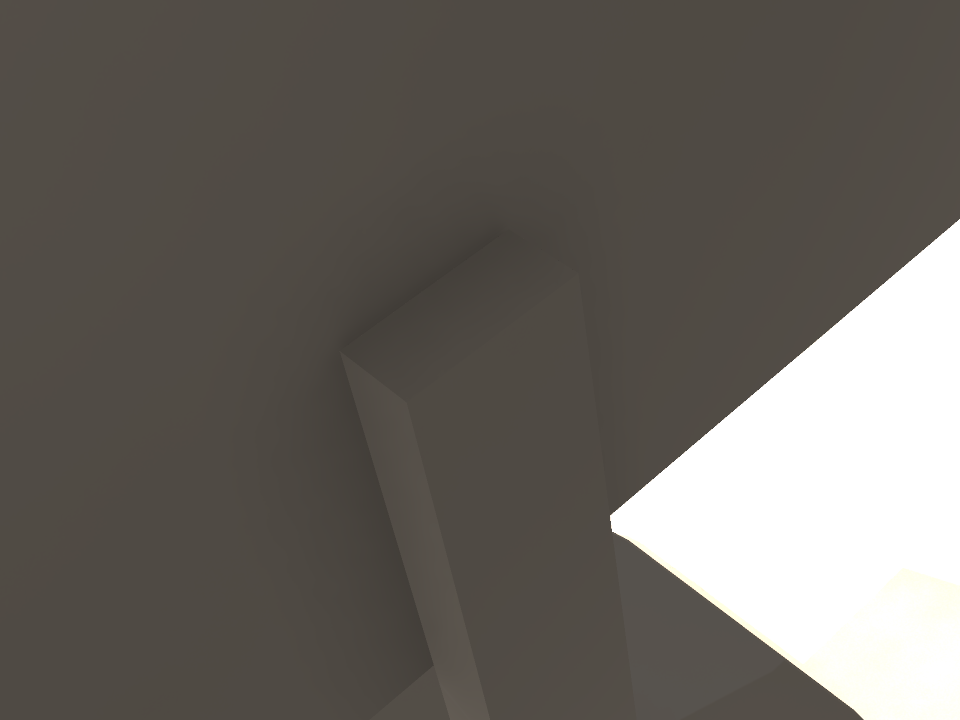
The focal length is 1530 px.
Okay, the surface at [69, 27] versus the surface at [258, 567]: which one's closer to the camera? Answer: surface at [69, 27]
Quick one: depth of the surface at [56, 165] (cm)? Number only. Answer: 28.6
Measured from the camera, is the surface at [49, 392] farther than the surface at [404, 238]? Answer: No.
